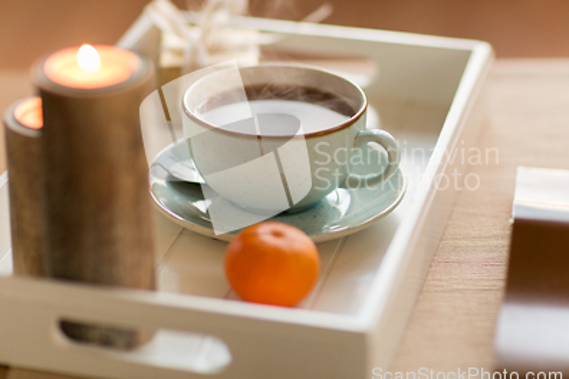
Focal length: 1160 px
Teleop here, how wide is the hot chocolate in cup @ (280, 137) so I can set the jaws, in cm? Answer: ~9.1 cm
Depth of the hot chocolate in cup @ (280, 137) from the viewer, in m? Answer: ~0.671 m
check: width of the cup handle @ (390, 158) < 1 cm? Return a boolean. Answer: false
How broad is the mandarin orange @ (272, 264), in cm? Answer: ~5.2 cm
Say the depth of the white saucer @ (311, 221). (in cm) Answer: ~70.8 cm
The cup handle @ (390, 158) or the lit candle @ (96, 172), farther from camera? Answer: the cup handle
